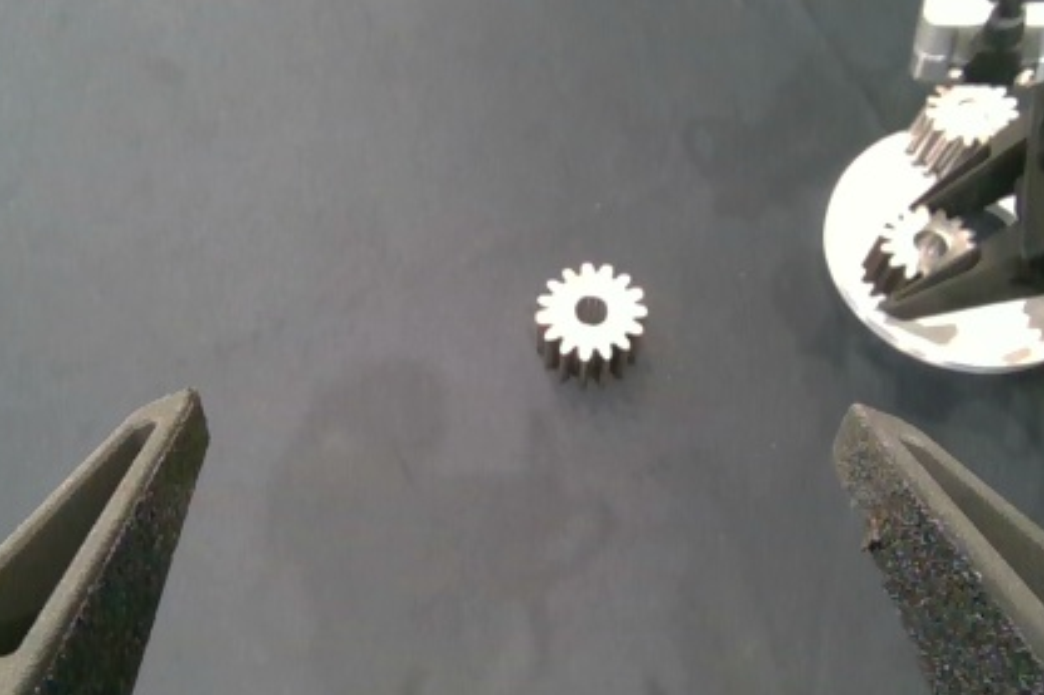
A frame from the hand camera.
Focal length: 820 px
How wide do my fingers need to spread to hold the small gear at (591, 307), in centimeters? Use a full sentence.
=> To grasp the small gear at (591, 307), the gripper must open about 4.8 centimeters.
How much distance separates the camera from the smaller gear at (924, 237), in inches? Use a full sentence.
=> The estimated depth of the smaller gear at (924, 237) from the camera is 15.0 inches.
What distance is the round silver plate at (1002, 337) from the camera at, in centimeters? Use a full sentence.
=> The distance between the lens and the round silver plate at (1002, 337) is 38.6 centimeters.
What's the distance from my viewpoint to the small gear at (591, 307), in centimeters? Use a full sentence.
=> Measured from the camera, the small gear at (591, 307) is 39.4 centimeters away.
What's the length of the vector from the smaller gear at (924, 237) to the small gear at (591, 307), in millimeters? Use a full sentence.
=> The distance of the smaller gear at (924, 237) from the small gear at (591, 307) is about 160 millimeters.
